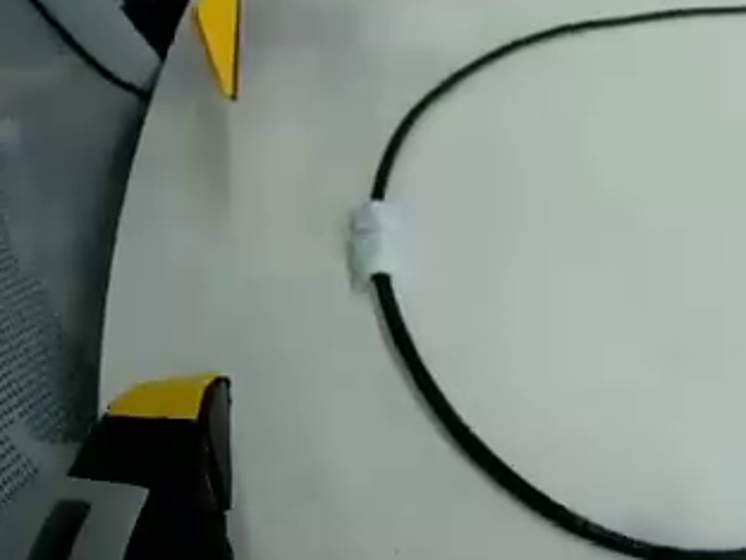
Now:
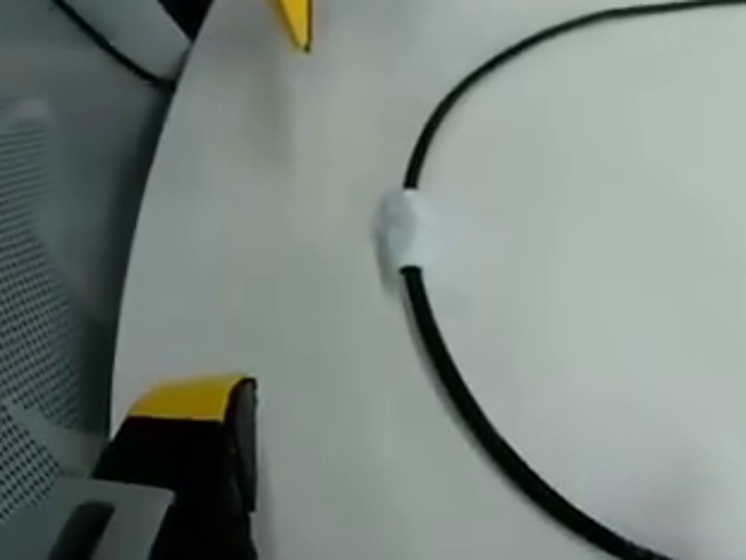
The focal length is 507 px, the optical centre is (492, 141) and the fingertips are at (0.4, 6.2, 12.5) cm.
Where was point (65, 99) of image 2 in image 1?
[47, 110]
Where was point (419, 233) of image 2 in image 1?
[387, 242]
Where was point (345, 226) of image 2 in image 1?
[313, 238]
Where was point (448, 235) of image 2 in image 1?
[414, 242]
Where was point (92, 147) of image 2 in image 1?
[73, 158]
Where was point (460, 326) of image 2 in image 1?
[429, 331]
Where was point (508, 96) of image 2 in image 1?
[468, 111]
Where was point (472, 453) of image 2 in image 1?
[446, 450]
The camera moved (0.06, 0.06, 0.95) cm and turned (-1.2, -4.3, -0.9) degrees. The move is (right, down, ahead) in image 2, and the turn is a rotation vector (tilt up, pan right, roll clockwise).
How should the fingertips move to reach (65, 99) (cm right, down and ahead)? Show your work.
Same point in image 1: (47, 110)
Lens distortion: too large to triangulate
Depth ~ 20.2 cm
Right of the camera ~ -23.2 cm
Down from the camera ~ -2.3 cm
Offset = (right, down, depth) - fingertips = (-23.2, -2.3, 20.2) - (0.4, 6.2, 12.5) = (-23.6, -8.5, 7.7) cm
If I closed now, would that point be between the fingertips? no
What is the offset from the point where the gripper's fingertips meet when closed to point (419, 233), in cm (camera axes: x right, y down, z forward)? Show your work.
Same point in image 1: (387, 242)
Lens distortion: small
Corrected for the turn = (387, 242) rotated by (1.2, 4.3, 0.9) degrees = (425, 228)
Disparity in x = 425 - 419 = 6 px, too small to triangulate
Depth ~ 19.0 cm
Right of the camera = (x - centre x) * depth / focal length = (419 - 492) * 19.0 / 507 = -2.7 cm
Down from the camera = (y - centre y) * depth / focal length = (233 - 141) * 19.0 / 507 = 3.4 cm
Offset = (right, down, depth) - fingertips = (-2.7, 3.4, 19.0) - (0.4, 6.2, 12.5) = (-3.1, -2.8, 6.5) cm
If I closed now, would that point be between the fingertips? no
